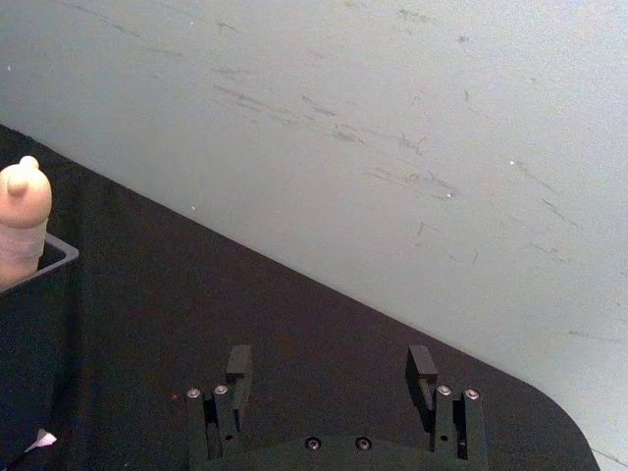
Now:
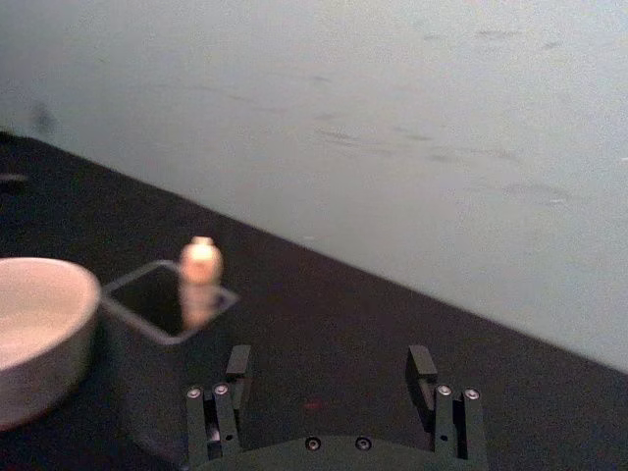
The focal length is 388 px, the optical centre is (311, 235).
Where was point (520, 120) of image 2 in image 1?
[426, 109]
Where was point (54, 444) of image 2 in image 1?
out of view
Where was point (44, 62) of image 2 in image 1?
out of view
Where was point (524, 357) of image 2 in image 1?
[403, 346]
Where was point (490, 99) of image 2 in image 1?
[401, 82]
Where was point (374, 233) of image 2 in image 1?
[266, 209]
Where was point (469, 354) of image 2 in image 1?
[353, 342]
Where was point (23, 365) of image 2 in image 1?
out of view
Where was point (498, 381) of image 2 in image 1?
[379, 369]
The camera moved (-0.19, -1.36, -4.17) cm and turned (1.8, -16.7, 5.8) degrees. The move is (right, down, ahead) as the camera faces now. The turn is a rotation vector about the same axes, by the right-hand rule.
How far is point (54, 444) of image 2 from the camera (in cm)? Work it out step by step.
Match in image 1: out of view, so can't triangulate
Estimated depth ≈ 26.4 cm
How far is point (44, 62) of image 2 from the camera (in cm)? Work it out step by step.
Match in image 1: out of view, so can't triangulate
Estimated depth ≈ 69.2 cm
